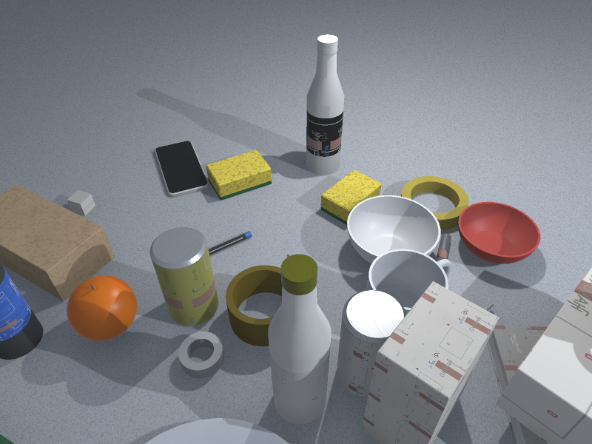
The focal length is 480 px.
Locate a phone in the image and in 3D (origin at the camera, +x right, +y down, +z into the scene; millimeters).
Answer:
(180,169), at (-203, -93, 848)

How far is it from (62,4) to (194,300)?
127.3cm

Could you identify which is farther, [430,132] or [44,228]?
[430,132]

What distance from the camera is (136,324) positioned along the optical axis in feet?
2.056

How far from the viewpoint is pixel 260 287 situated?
2.143 feet

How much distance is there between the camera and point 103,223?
76.3 centimetres

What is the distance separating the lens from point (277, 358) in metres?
0.450

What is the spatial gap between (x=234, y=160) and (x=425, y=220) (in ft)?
1.088

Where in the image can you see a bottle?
[325, 111]

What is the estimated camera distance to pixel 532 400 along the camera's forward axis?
47.1 centimetres

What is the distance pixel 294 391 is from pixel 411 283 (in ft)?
0.766

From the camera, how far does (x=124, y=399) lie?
1.818ft

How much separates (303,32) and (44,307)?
37.41 inches

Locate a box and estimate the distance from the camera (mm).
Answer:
(425, 367), 403 mm

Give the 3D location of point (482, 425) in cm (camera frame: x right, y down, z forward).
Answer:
(20.5, 22.3, 52.9)

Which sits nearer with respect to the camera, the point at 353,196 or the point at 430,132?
the point at 353,196

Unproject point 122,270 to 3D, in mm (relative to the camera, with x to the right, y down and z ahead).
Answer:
(-250, 70, 693)

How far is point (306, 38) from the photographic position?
1249 mm

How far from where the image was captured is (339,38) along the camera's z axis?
1248 millimetres
